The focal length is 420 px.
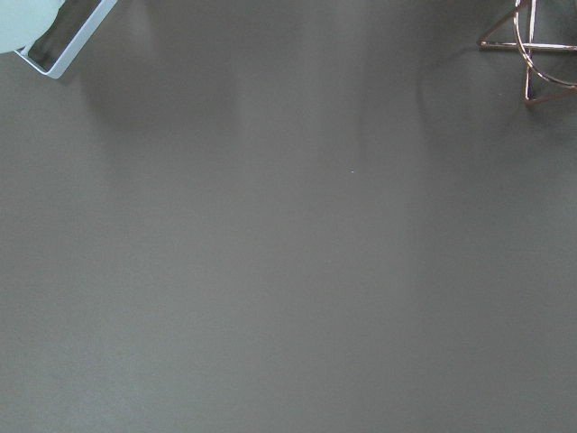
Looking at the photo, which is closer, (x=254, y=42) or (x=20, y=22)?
(x=20, y=22)

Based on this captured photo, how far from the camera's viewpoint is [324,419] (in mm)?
353

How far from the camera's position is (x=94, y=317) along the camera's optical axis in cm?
34.4

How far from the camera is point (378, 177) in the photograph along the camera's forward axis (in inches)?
13.23

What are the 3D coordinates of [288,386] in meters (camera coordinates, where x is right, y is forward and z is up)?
(0.000, 0.350, -0.140)

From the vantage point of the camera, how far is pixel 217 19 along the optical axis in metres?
0.325

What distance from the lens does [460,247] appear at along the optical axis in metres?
0.342

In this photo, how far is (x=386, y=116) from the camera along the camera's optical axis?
0.332 meters

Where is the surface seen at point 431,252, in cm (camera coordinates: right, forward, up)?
(11.6, 34.2, -2.7)

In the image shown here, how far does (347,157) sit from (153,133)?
15.5 centimetres

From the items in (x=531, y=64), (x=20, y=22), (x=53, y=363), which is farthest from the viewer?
(x=53, y=363)

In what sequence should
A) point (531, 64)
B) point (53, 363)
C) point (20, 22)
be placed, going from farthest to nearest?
point (53, 363) > point (531, 64) > point (20, 22)

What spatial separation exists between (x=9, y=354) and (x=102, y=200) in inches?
5.97

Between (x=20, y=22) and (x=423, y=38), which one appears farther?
(x=423, y=38)

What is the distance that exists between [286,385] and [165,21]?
1.011ft

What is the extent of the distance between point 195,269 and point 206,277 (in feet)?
0.036

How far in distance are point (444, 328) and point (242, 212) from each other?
0.632 feet

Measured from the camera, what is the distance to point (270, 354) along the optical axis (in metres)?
0.348

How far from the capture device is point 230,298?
0.344 m

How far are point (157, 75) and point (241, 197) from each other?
11.5 cm

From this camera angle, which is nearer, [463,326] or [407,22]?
[407,22]

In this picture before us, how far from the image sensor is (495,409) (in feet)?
1.161

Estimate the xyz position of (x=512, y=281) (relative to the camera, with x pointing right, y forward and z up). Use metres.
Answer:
(0.184, 0.345, -0.052)
